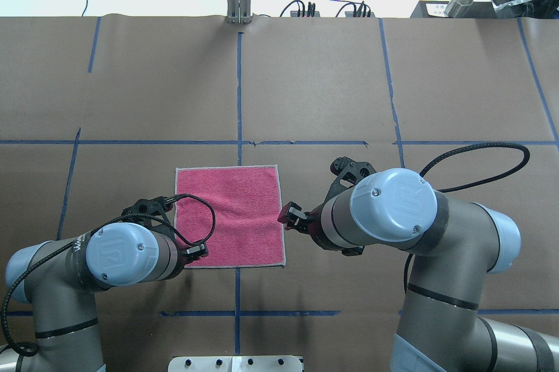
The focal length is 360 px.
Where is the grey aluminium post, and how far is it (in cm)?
(238, 11), 98.9 cm
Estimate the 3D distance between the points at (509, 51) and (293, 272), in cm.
85.9
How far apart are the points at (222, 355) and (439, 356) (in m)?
0.451
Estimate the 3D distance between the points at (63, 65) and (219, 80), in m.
0.422
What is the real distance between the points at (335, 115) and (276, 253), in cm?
39.0
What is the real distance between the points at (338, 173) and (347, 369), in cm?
42.5
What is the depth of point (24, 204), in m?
0.830
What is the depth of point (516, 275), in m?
0.791
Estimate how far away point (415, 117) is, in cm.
93.0
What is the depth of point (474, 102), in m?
0.942
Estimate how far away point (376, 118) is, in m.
0.930
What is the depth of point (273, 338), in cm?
73.9
